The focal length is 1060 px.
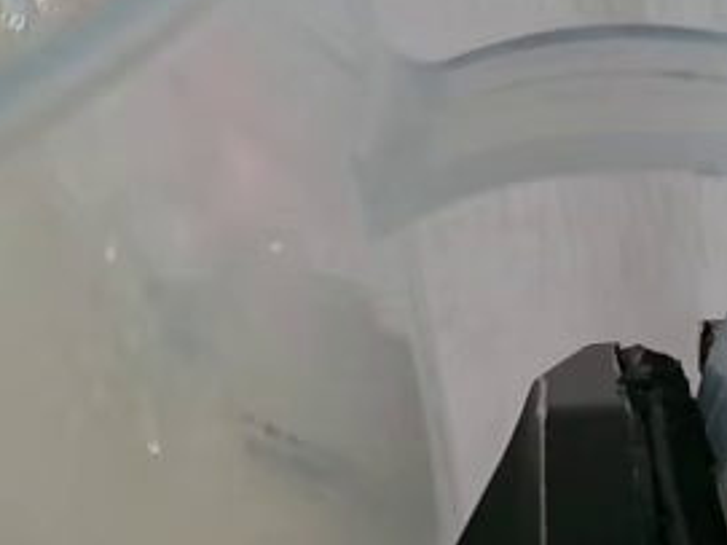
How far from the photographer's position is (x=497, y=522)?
0.210 ft

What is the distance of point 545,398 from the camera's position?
7.2 cm

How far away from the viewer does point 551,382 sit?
0.07m

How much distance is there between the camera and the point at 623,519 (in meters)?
0.06

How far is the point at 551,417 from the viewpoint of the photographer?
0.229 ft
